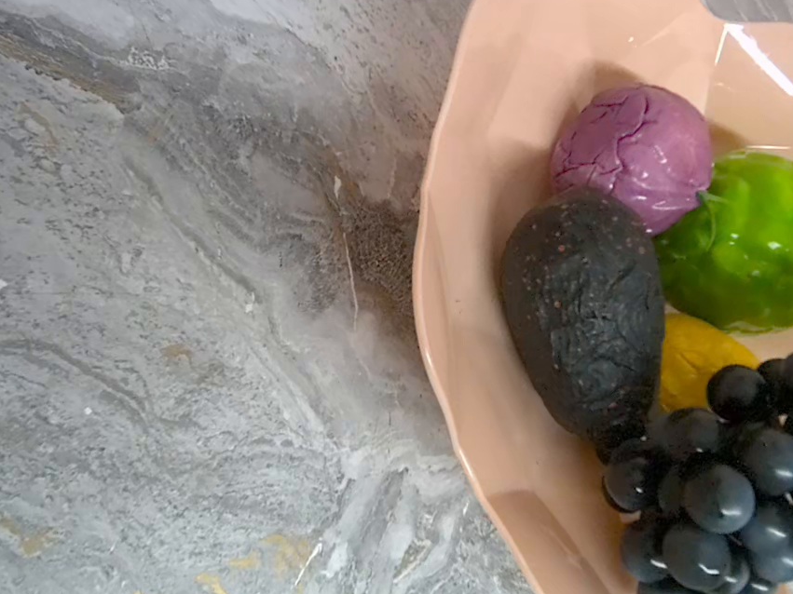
<question>If detections are sorted by top-left-origin y in ascending order, which comes first, the yellow fruit at 702,349 or the bumpy green fruit at 751,256?</question>
<answer>the bumpy green fruit</answer>
<question>Were the yellow fruit at 702,349 exchanged with an item placed at the very middle of the picture, in which direction, left or right, would the item be carried?</question>
<answer>right</answer>
<question>Reading the image from its top edge downward, does the bumpy green fruit at 751,256 come before the yellow fruit at 702,349?</question>
<answer>yes</answer>
<question>After mirroring the image top-to-bottom, is the avocado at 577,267 on the right or left side?</question>
<answer>right</answer>
<question>Does the right half of the photo contain more or less of the bumpy green fruit at 751,256 than the left half?</question>
<answer>more</answer>
